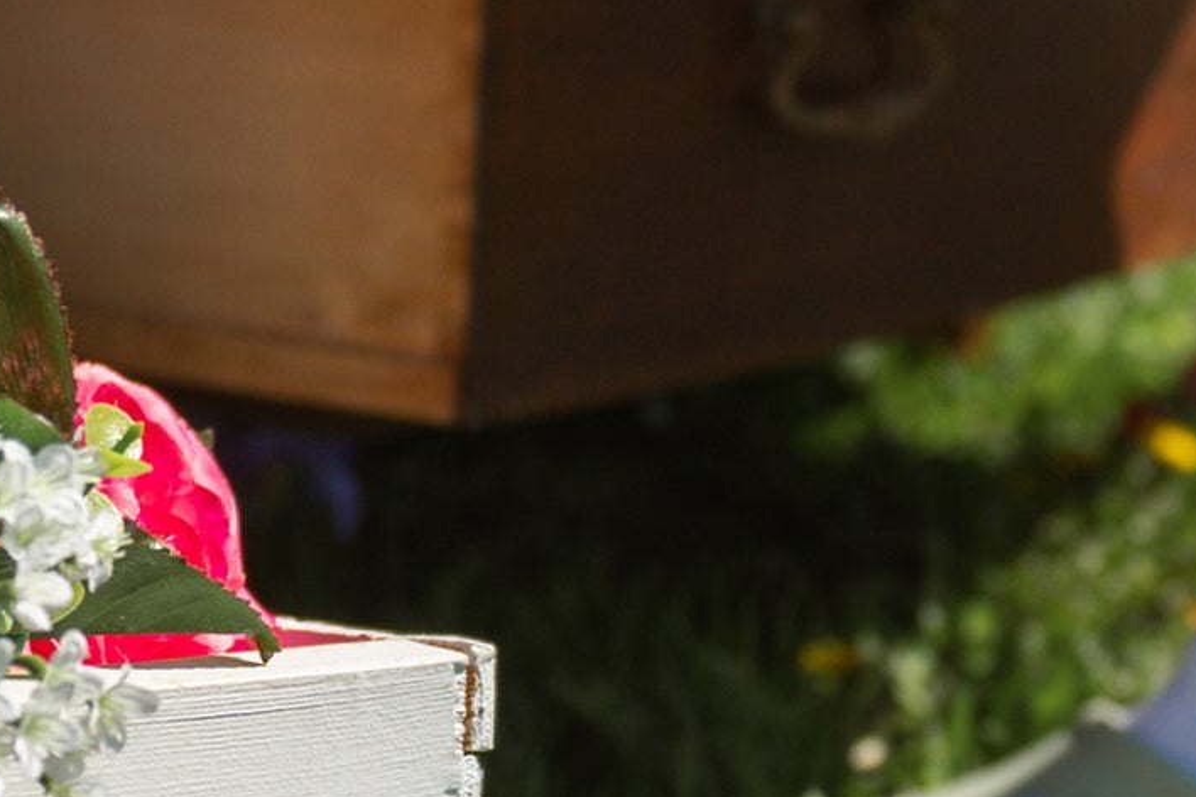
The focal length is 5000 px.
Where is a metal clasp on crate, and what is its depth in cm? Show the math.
Position in the image: (862, 78)
Endpoints: (759, 85), (953, 39)
Size in pixels = √((953 − 759)² + (85 − 39)²) = 199 px
True size ≈ 5.5 cm
Distance from the camera = focal length × true size ÷ size in pixels = 5000 × 5.5 ÷ 199 = 138.2 cm
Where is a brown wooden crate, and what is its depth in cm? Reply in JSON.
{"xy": [600, 43], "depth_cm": 127.7}
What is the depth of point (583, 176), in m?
1.28
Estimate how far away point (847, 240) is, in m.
1.40
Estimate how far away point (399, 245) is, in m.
1.26
